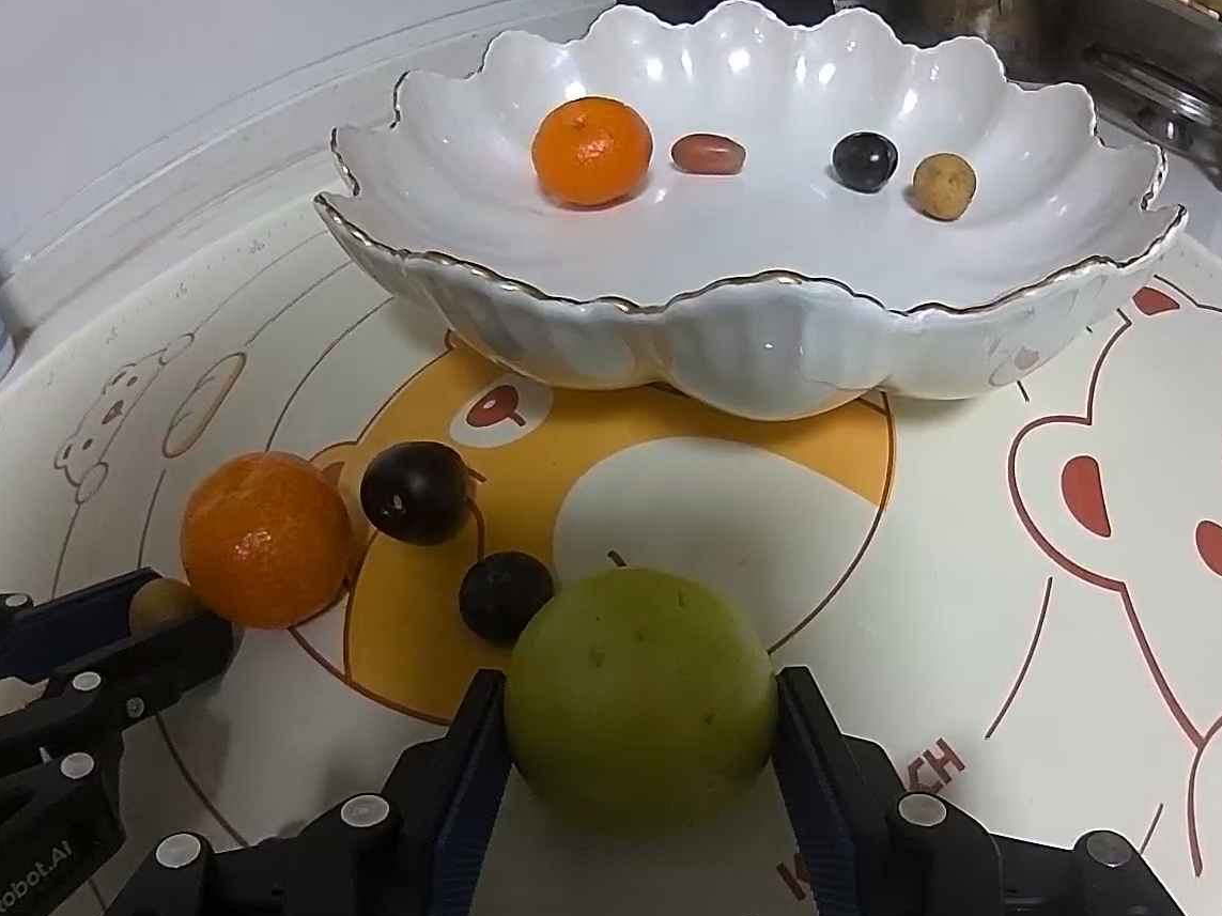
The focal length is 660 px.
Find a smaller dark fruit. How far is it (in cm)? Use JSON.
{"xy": [506, 594], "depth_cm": 14.0}
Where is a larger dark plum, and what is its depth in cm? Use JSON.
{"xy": [418, 493], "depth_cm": 15.0}
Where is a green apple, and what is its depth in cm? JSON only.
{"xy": [639, 696], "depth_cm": 9.3}
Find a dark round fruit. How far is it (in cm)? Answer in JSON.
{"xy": [864, 158], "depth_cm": 23.0}
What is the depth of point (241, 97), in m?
0.32
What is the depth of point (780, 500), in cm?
16.4
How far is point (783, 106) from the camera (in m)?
0.27
